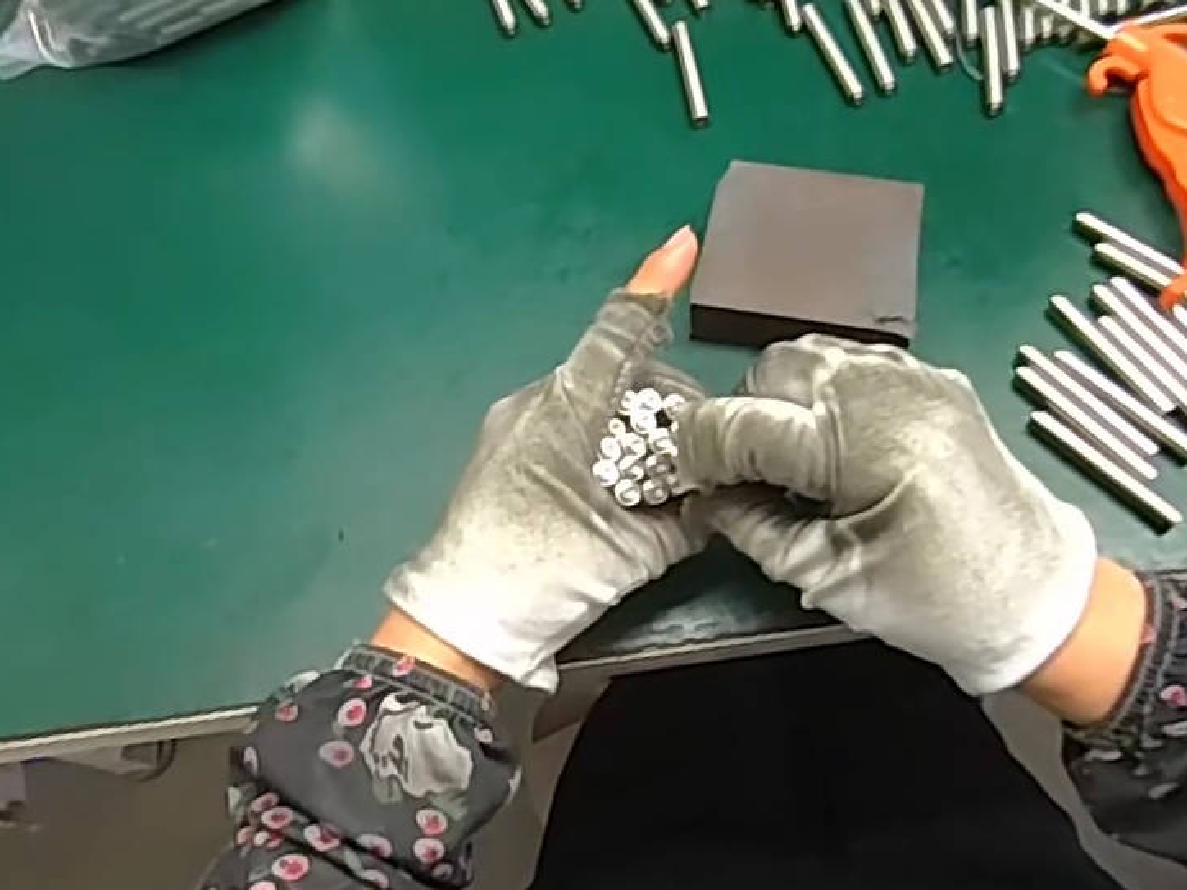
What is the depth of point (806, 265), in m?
0.386
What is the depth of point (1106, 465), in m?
0.358
